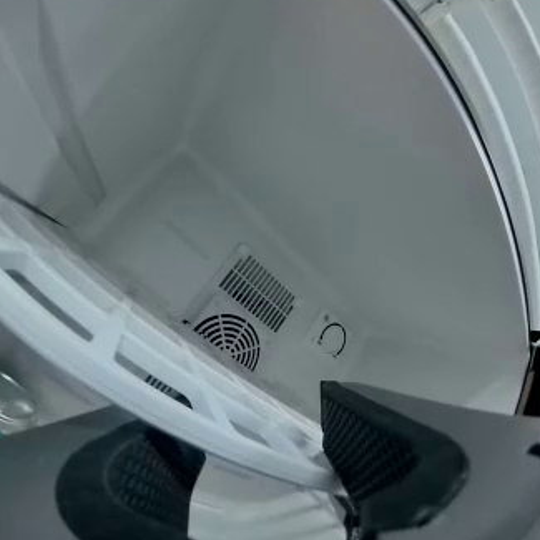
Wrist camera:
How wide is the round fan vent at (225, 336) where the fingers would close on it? 3.9 cm
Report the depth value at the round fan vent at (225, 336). 22.8 cm
